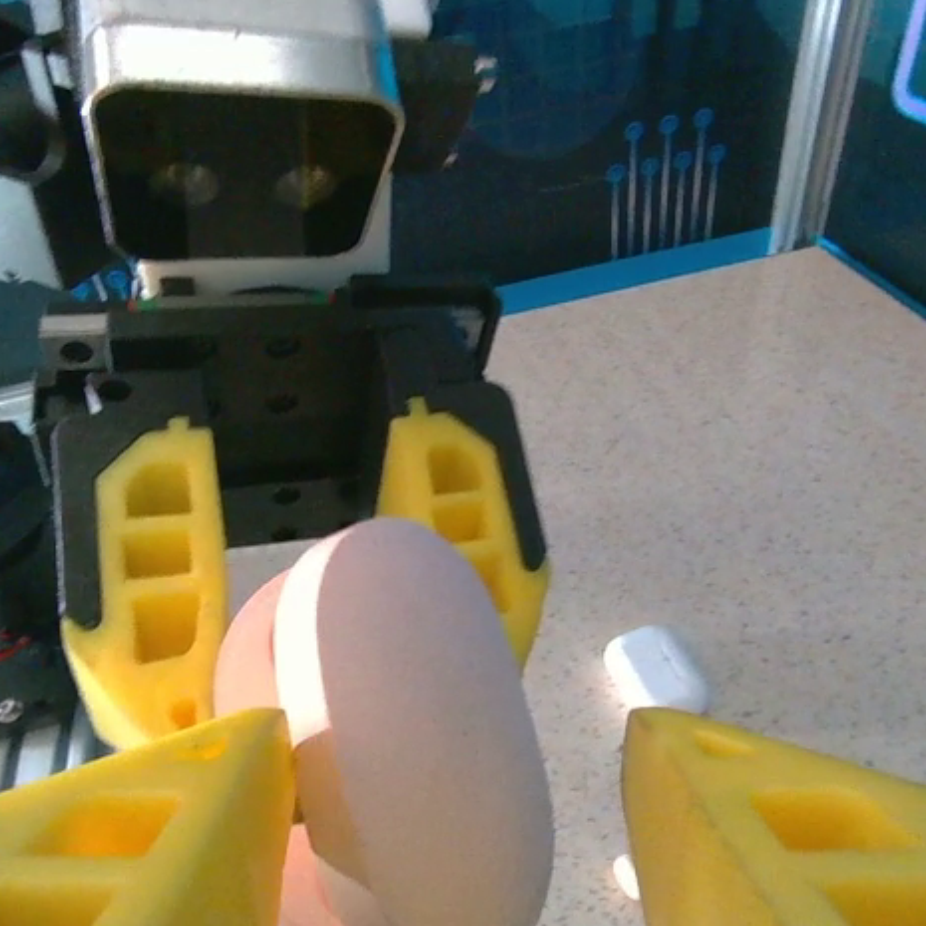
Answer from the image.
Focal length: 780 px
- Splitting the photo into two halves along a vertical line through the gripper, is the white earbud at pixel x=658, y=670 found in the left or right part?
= right
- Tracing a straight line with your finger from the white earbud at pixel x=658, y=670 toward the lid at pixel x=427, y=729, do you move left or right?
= left
